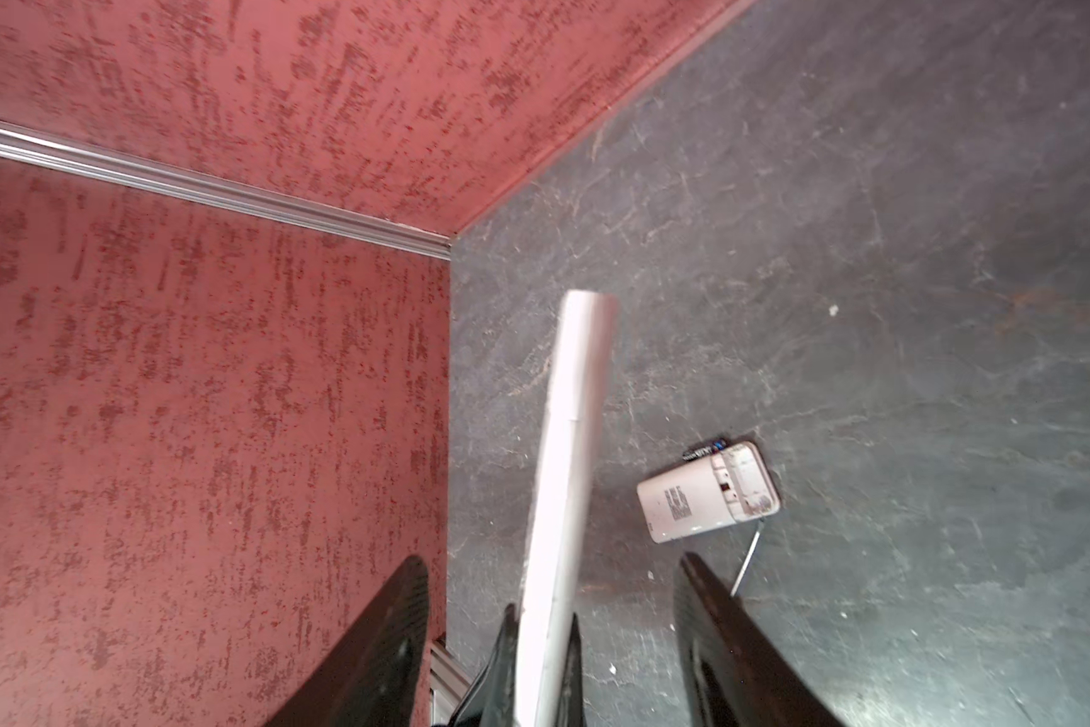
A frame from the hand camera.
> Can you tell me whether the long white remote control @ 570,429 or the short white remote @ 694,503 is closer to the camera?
long white remote control
